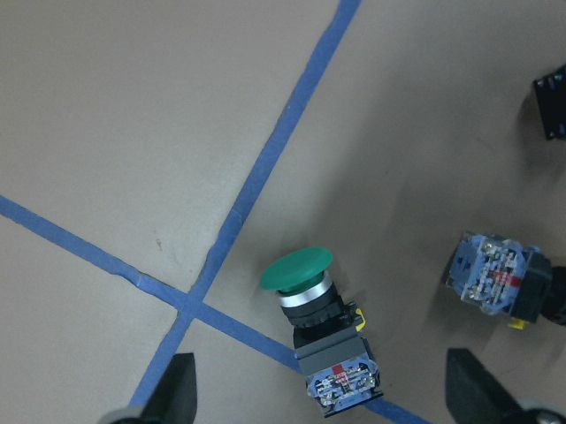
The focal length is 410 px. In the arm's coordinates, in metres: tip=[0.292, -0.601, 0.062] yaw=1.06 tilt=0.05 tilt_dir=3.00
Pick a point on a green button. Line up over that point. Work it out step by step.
Green button: pixel (310, 291)
Spot straight below the gripper: (313, 326)
Gap right in the picture ≈ -0.002 m
Gap up in the picture ≈ 0.017 m
Picture right, in the arm's axes = (cos(yaw), sin(yaw)) = (cos(1.06), sin(1.06)) = (0.489, 0.872)
Picture up, in the arm's axes = (-sin(yaw), cos(yaw)) = (-0.872, 0.489)
Move = gap right × picture right + gap up × picture up = -0.002 × (0.489, 0.872) + 0.017 × (-0.872, 0.489) = (-0.016, 0.007) m
New position = tip + move = (0.292, -0.601) + (-0.016, 0.007) = (0.276, -0.594) m
Length of the move = √((-0.016)² + 0.007²) = 0.017 m
Lined up already (within 0.02 m)? 0.017 < 0.02, so yes
